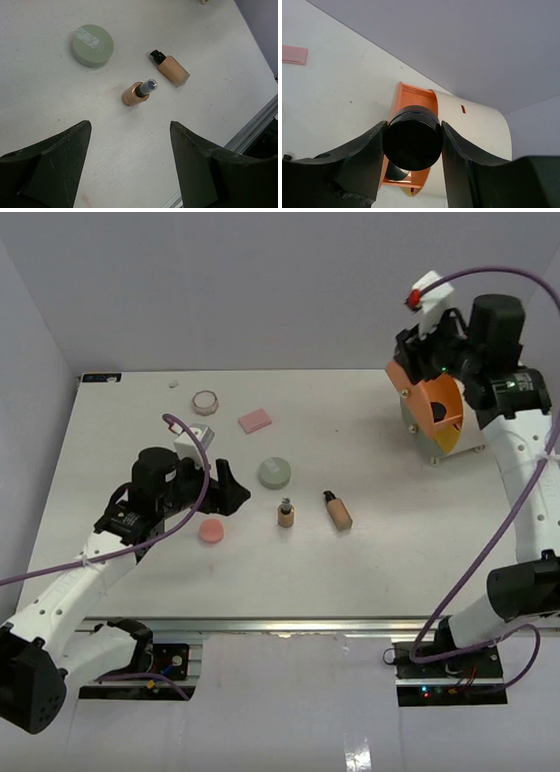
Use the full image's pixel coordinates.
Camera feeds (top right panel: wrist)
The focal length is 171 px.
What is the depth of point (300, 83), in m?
0.471
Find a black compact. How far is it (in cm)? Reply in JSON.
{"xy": [412, 144], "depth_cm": 13.5}
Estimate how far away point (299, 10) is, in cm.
53.5
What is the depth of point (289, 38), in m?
0.498
